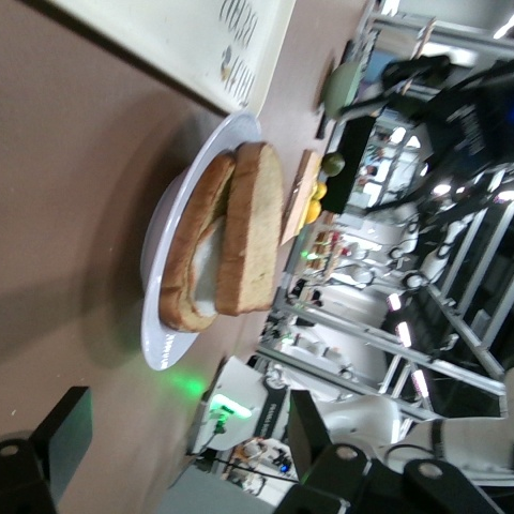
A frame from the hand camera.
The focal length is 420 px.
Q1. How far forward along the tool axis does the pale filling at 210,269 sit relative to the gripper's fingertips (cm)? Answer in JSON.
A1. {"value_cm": 17.9}

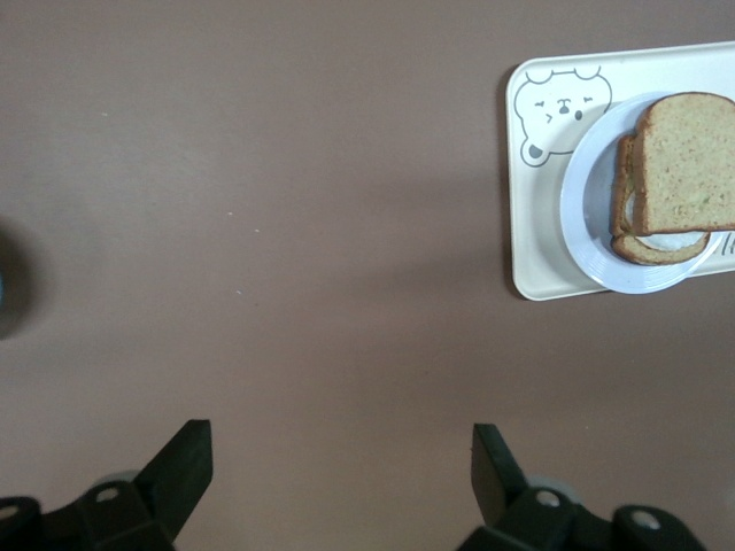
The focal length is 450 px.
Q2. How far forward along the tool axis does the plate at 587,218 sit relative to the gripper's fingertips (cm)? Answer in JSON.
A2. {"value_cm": 35.4}

